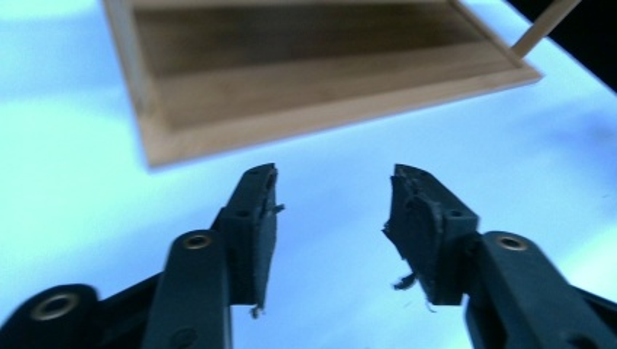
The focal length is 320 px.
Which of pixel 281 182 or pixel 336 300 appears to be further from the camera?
pixel 281 182

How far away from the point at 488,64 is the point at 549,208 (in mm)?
197

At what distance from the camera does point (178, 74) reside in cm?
24.9

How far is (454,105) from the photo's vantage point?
13.41 inches

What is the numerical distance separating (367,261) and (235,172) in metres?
0.112

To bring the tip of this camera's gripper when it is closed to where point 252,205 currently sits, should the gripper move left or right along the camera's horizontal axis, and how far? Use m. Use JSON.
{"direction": "left", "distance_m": 0.024}

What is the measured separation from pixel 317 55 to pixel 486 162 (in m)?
0.194

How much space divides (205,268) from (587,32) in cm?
77.8

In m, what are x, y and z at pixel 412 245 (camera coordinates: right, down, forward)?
(0.030, 0.020, 0.091)

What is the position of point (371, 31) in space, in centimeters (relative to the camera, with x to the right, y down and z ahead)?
(7.2, -16.5, 36.2)

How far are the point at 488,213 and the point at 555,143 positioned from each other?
0.526ft

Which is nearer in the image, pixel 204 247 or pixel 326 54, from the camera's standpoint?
pixel 204 247

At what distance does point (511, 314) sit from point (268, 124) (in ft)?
0.689

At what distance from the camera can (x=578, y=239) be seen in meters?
0.281

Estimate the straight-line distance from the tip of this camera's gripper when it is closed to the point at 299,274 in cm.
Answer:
10.4

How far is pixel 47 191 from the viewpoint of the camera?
18.5 centimetres

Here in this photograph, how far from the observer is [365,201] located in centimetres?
24.3

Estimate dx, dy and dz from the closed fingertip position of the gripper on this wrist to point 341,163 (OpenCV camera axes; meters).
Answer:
(0.017, -0.017, 0.143)

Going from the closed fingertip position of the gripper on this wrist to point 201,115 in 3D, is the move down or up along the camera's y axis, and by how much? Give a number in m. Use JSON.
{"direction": "up", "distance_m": 0.051}

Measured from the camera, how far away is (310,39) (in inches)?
12.67

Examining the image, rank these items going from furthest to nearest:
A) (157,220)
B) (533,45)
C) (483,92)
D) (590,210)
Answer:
(533,45) > (483,92) > (590,210) > (157,220)

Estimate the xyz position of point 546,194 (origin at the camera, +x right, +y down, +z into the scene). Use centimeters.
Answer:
(22.9, 1.9, 30.2)

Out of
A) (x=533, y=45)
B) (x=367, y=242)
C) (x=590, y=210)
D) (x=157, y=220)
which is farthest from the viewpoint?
(x=533, y=45)

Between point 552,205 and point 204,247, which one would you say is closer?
point 204,247

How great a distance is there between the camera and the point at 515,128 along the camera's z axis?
346 millimetres

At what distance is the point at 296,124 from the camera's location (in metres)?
0.252

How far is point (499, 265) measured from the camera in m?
0.062
